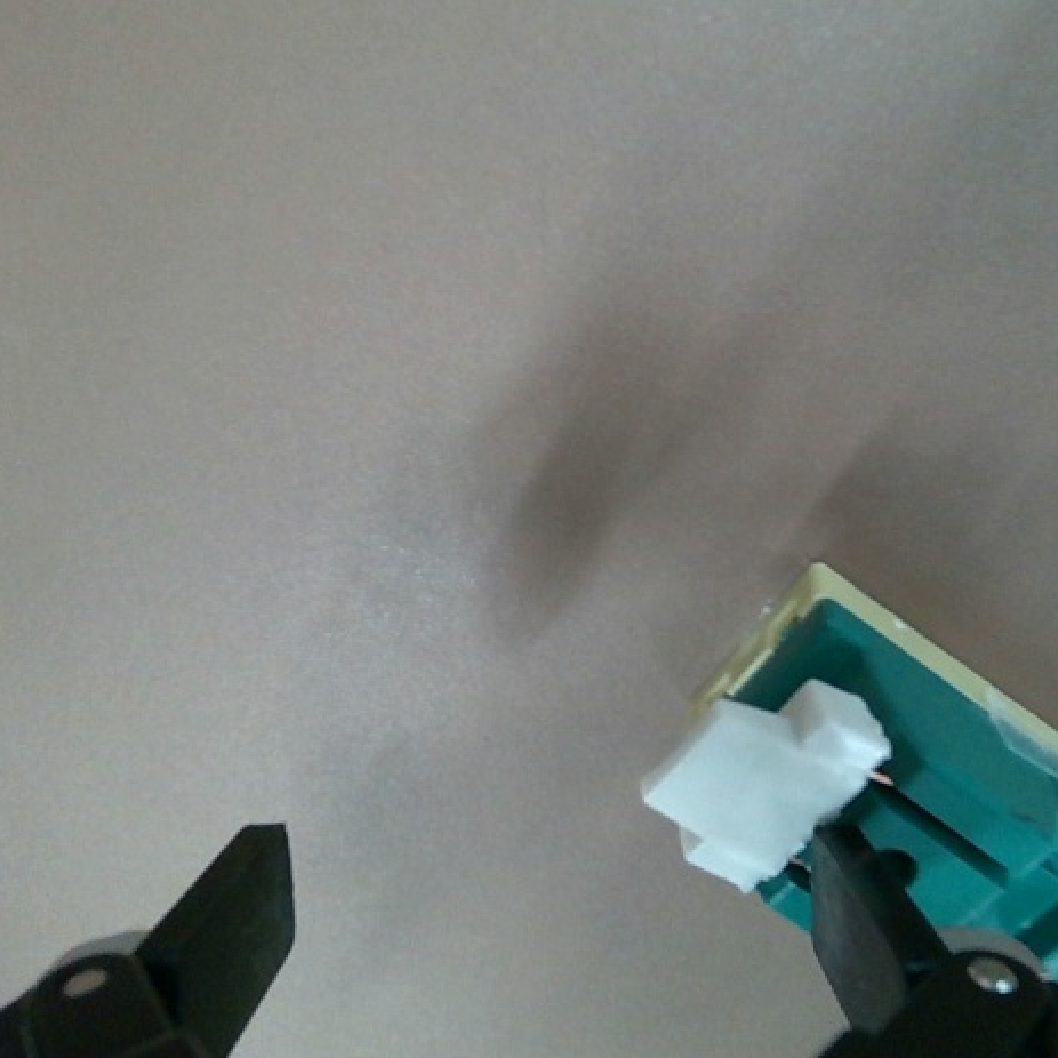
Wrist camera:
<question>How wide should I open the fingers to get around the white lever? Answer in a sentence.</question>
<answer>It's about 1.0 inches across.</answer>
